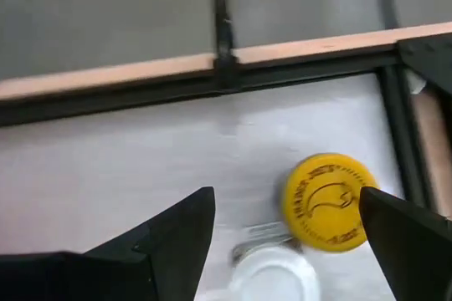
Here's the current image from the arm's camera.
> Gripper-to-white-lidded jar seen at (269, 276) alignment offset, please.
Options: 0 cm to the left / 13 cm down | 0 cm to the left / 13 cm up
0 cm to the left / 13 cm down
> how far forward must the claw go to be level with the white-lidded jar seen at (269, 276)
Options: 9 cm | 14 cm | 5 cm
9 cm
